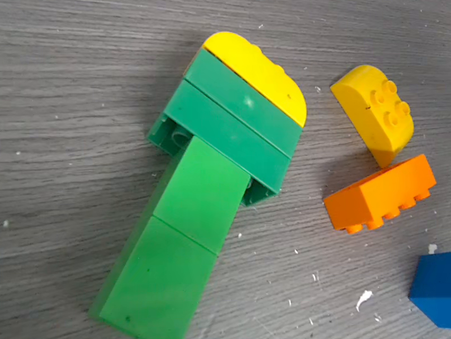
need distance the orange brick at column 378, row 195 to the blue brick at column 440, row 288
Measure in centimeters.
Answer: The blue brick at column 440, row 288 lies at a distance from the orange brick at column 378, row 195 of about 7.3 cm.
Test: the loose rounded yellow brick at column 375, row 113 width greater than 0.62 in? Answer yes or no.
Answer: yes
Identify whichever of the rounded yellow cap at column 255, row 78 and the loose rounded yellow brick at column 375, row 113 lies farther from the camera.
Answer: Of the rounded yellow cap at column 255, row 78 and the loose rounded yellow brick at column 375, row 113, the more distant from the viewpoint is the loose rounded yellow brick.
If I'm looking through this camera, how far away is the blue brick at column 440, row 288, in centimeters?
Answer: From where the picture was taken, the blue brick at column 440, row 288 is about 22.5 cm away.
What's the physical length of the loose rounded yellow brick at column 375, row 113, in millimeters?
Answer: The actual length of the loose rounded yellow brick at column 375, row 113 is close to 58 mm.
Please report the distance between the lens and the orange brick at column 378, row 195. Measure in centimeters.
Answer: Seen from the camera, the orange brick at column 378, row 195 lies at a depth of 20.4 cm.
